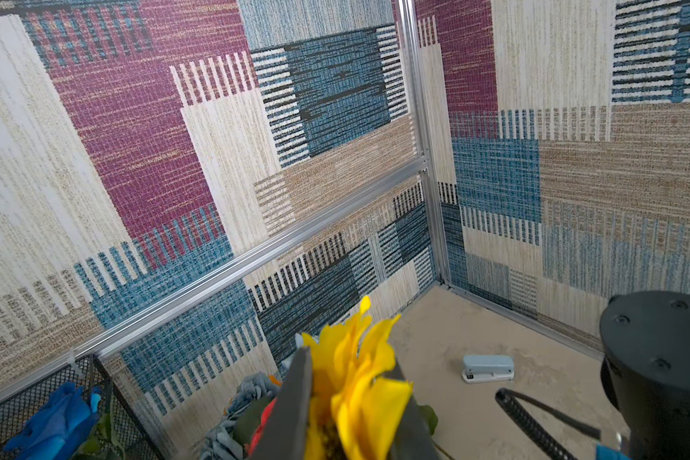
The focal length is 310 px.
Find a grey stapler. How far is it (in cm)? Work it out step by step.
Location: (487, 367)
Edge pixels: (463, 369), (514, 369)
Size in the image = 514 − 463 = 51 px
Real size ≈ 10.5 cm
Distance = focal length × real size ÷ size in the image = 310 × 10.5 ÷ 51 = 63.8 cm
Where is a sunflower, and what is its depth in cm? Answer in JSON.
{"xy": [360, 400], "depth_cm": 7.3}
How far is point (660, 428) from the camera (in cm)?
15.5
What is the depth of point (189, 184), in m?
0.533
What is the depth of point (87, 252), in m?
0.459
